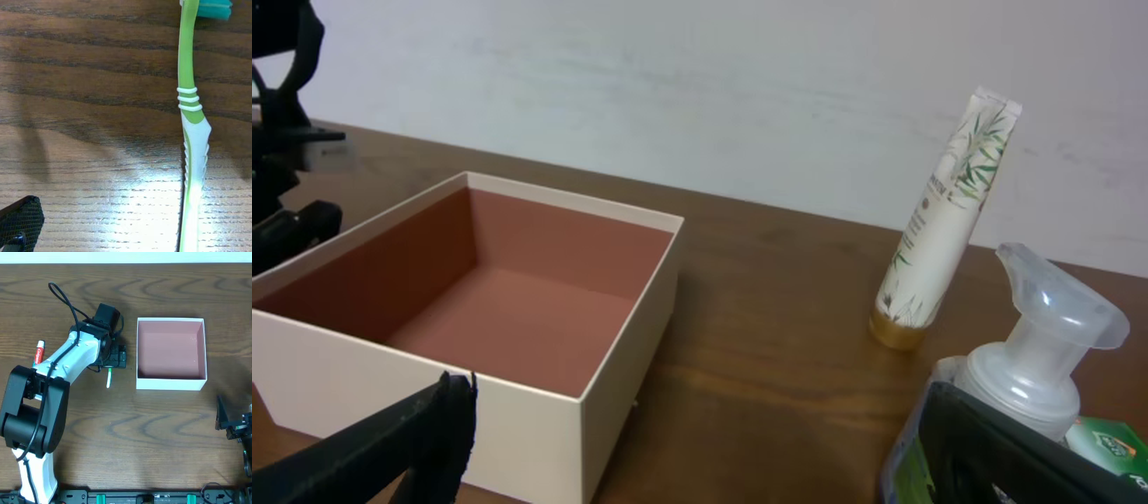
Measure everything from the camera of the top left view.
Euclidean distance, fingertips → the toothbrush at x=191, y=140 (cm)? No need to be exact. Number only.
3
